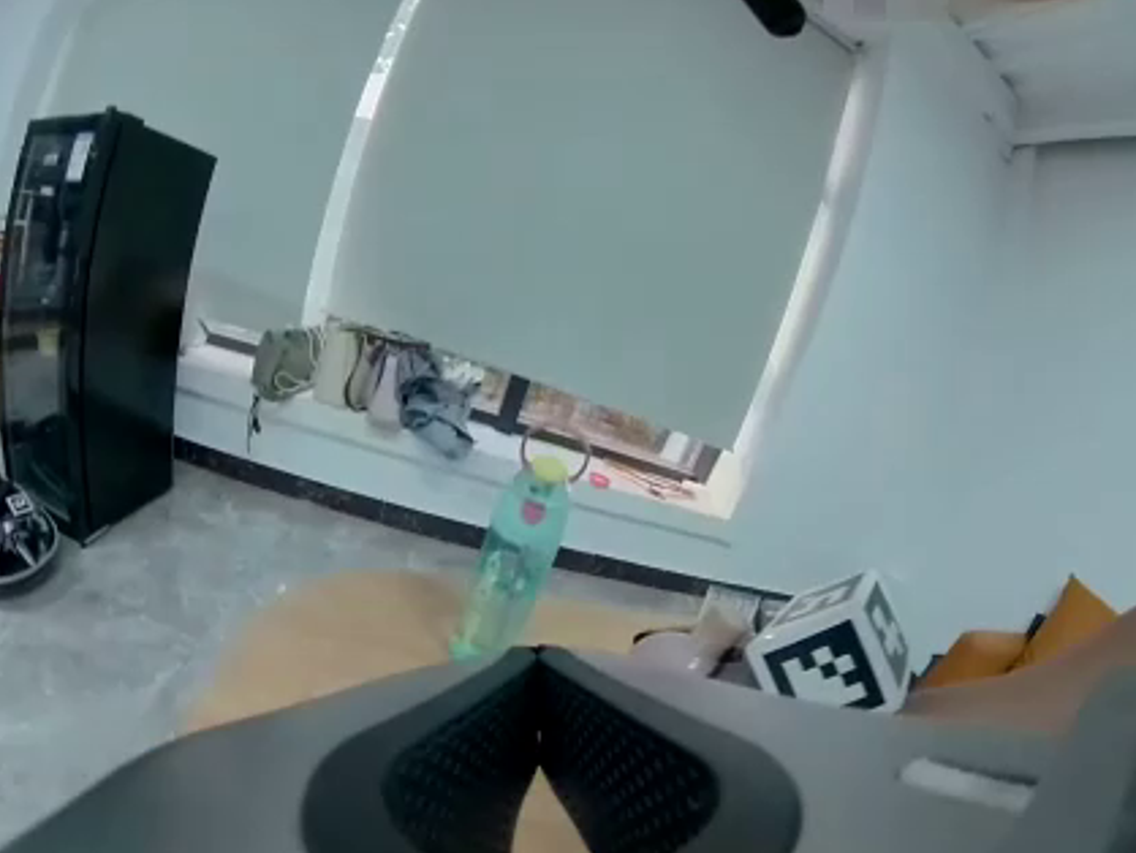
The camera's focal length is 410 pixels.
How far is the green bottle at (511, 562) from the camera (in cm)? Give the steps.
Physical size ≈ 6.9 cm
Edges: (482, 553), (546, 573)
Apparent size = √((546 − 482)² + (573 − 553)²) = 67 px
Depth = focal length × physical size ÷ apparent size = 410 × 6.9 ÷ 67 = 42.2 cm
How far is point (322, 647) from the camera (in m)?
0.405
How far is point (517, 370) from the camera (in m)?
1.511
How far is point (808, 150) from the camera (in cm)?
126.0
